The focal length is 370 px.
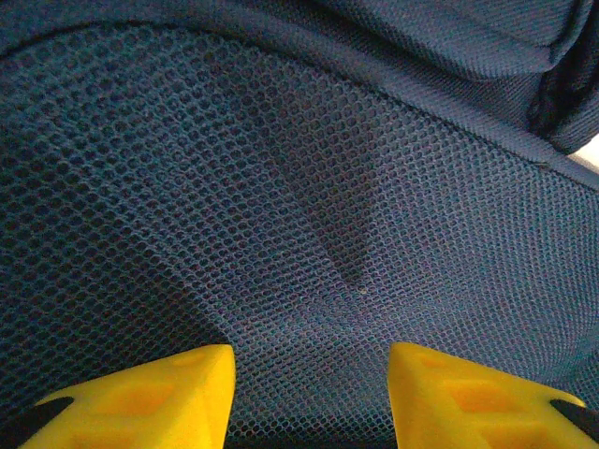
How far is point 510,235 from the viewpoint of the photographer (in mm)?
124

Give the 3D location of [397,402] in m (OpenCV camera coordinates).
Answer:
(0.023, 0.041, 0.083)

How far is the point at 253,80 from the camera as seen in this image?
0.083 meters

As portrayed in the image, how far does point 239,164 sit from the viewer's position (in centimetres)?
8.9

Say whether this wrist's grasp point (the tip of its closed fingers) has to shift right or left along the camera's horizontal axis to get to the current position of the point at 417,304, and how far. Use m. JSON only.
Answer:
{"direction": "right", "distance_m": 0.036}

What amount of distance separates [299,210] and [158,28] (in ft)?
0.169

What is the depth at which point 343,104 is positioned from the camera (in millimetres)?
90

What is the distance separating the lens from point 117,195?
0.261 feet

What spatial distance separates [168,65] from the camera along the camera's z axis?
78mm

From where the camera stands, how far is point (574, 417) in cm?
5.7

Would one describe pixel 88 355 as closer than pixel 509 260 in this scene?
Yes

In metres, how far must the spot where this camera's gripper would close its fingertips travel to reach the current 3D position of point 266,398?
0.018

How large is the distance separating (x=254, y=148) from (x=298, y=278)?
37 millimetres

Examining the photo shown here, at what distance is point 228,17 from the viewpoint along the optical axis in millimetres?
77

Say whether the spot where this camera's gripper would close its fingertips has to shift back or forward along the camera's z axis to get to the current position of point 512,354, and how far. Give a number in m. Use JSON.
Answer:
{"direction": "forward", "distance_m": 0.039}

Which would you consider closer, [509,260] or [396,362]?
[396,362]

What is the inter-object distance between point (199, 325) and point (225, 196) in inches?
1.29

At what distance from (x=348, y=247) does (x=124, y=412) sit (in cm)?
6.5

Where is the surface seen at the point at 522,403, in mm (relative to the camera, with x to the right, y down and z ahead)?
(38, 31, 62)

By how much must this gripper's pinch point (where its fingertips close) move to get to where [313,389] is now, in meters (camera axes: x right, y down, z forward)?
(0.003, 0.013, 0.013)

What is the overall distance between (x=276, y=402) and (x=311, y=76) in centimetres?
8.6

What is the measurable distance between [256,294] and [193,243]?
2.2 centimetres

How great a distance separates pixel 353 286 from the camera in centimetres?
10.7

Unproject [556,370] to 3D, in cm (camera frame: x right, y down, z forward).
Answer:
(10.4, 5.9, 14.6)

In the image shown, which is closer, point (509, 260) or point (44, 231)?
point (44, 231)
